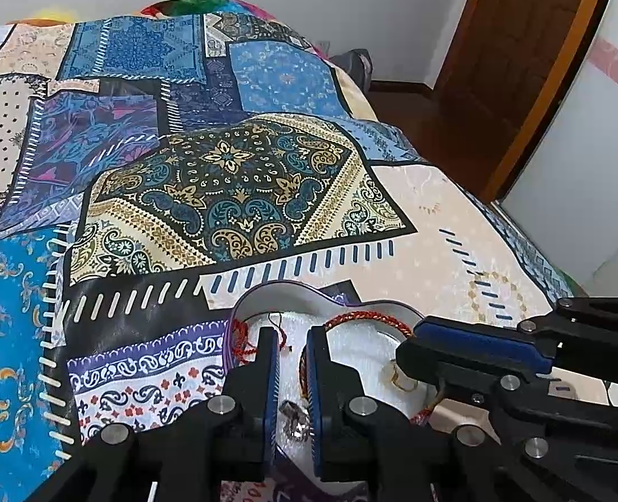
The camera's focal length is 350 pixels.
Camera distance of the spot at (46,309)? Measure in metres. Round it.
The depth is 0.15 m.
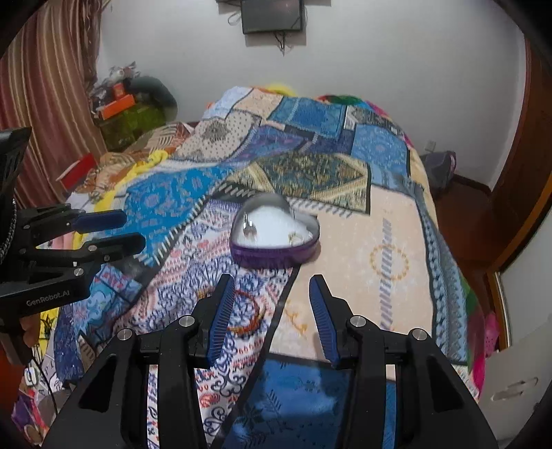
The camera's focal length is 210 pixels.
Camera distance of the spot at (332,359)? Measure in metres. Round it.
The depth is 0.07 m.
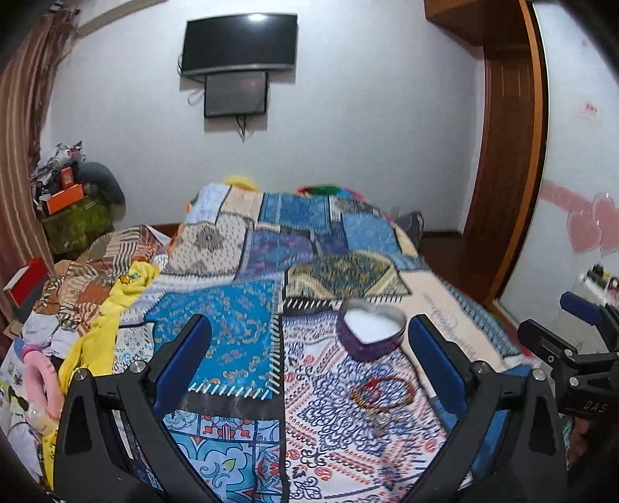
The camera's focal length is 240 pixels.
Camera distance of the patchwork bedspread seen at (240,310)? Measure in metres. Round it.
The depth is 0.38 m.
